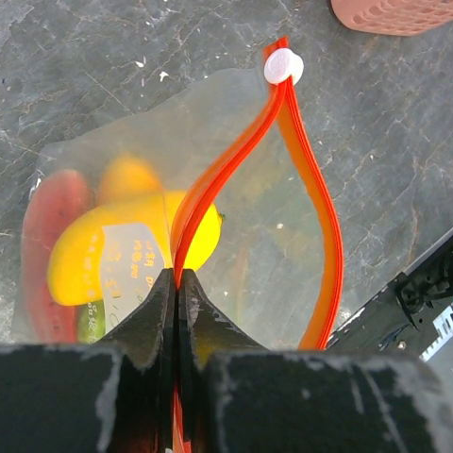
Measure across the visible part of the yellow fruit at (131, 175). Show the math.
Actual span ≈ 5.5 cm
Endpoints: (99, 184), (154, 170)
Span in the image = √((154 − 99)² + (184 − 170)²) = 57 px
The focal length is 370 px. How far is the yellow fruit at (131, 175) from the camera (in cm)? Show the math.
Depth = focal length × actual span ÷ span in the image = 370 × 5.5 ÷ 57 = 35.7 cm
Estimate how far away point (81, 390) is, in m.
0.031
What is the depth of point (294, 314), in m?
0.420
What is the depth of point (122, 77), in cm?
35.1
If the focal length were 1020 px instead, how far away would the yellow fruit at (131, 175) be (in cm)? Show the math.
Depth = focal length × actual span ÷ span in the image = 1020 × 5.5 ÷ 57 = 98.4 cm
